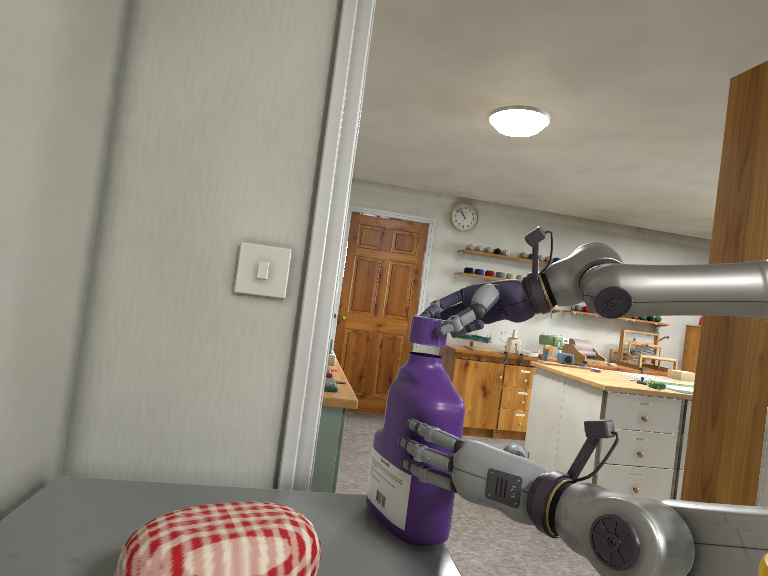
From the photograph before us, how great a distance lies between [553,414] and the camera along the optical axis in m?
3.04

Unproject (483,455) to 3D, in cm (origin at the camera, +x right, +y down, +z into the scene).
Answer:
(11.5, 19.3, 56.6)

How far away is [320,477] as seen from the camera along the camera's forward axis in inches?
60.78

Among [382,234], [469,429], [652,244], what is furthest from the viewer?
[652,244]

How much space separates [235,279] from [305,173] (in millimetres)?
218

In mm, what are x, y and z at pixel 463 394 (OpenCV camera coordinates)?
(735, 984, 4539)

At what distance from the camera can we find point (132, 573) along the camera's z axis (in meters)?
0.43

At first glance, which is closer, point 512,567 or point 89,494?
point 89,494

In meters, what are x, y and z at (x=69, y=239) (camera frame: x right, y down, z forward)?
(-0.455, -0.070, 0.710)

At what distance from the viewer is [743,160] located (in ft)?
4.62

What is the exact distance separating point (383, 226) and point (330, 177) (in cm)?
413.1

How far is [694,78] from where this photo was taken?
2.17 m

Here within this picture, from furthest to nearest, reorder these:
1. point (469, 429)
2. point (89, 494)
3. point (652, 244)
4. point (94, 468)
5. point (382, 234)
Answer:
point (652, 244), point (382, 234), point (469, 429), point (94, 468), point (89, 494)

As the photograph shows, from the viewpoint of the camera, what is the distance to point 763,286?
0.59 m

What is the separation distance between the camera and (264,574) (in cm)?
45.6

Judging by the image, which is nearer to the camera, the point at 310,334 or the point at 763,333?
the point at 310,334

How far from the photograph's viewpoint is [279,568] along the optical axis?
46.6 cm

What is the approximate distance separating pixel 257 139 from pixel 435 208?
4306 millimetres

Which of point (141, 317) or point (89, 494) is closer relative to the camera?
point (89, 494)

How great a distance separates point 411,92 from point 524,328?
321.7 centimetres

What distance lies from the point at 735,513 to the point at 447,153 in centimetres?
349.3

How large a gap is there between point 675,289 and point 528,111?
7.662 ft

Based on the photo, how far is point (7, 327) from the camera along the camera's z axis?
0.59m
